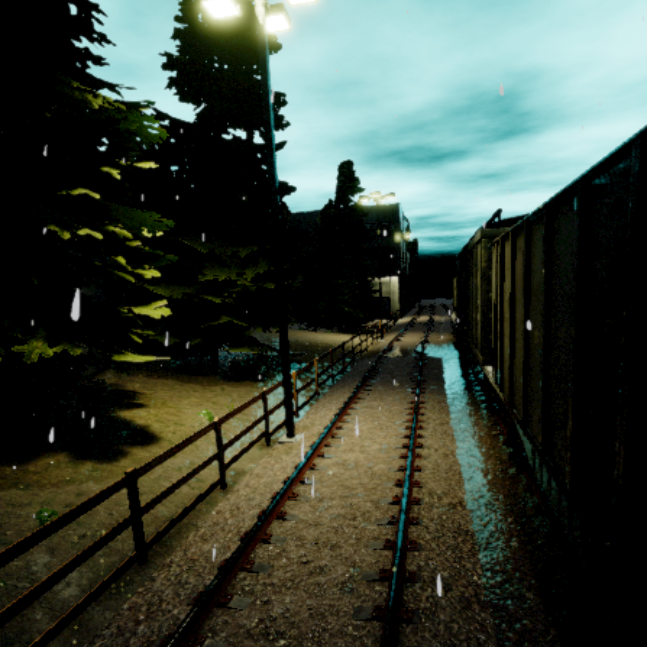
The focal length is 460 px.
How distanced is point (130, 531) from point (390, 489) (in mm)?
4220

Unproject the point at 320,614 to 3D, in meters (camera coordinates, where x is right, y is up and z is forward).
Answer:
(-0.03, -3.22, 4.78)

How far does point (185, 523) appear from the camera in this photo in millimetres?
7327

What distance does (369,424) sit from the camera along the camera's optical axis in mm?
12037

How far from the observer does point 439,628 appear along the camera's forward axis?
443 centimetres

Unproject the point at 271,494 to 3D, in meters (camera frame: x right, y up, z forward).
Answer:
(-0.92, -3.07, 7.97)

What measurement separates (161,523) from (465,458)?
19.7ft

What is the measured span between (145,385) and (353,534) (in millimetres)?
10499

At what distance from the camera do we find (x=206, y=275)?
16.6 metres

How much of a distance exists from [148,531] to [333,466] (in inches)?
146

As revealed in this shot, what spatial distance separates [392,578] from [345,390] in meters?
11.7

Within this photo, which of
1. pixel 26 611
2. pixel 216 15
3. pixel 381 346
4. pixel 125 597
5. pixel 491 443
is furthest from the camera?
pixel 381 346

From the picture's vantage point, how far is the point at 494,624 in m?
4.55

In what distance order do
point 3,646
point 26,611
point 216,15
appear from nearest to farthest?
1. point 3,646
2. point 26,611
3. point 216,15

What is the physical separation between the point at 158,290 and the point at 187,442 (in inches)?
379

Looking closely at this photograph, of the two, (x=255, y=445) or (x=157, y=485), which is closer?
(x=157, y=485)

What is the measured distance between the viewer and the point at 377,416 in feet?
42.2

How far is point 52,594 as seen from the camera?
17.3 ft

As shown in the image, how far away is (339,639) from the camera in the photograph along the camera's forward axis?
438 centimetres

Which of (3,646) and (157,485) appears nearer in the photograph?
(3,646)

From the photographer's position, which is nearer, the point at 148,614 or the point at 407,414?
the point at 148,614

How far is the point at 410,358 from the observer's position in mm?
23692

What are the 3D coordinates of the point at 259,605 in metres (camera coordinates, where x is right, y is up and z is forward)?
(-0.73, -3.24, 4.99)
